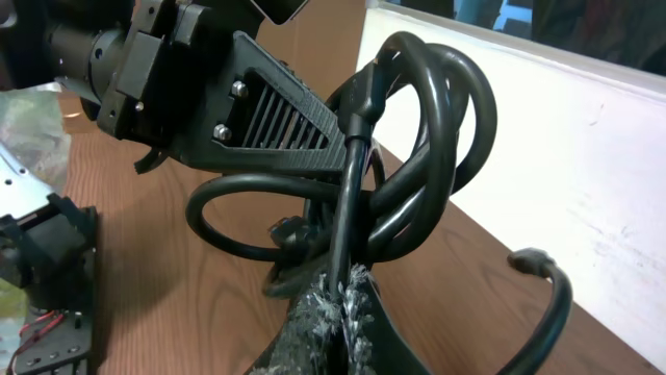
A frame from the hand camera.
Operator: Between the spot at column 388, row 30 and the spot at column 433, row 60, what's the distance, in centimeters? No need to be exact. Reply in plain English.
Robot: Measured point to point, the spot at column 388, row 30 and the spot at column 433, row 60 are 95 centimeters apart.
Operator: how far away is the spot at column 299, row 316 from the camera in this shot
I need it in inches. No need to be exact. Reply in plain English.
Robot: Measured from the camera, the spot at column 299, row 316 is 3 inches away.
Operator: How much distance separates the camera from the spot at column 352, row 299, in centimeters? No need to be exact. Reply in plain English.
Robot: The spot at column 352, row 299 has a depth from the camera of 8 centimeters.
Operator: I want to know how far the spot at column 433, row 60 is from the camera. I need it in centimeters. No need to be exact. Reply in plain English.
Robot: The depth of the spot at column 433, row 60 is 10 centimeters.
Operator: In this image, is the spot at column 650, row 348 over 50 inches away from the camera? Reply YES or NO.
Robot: NO
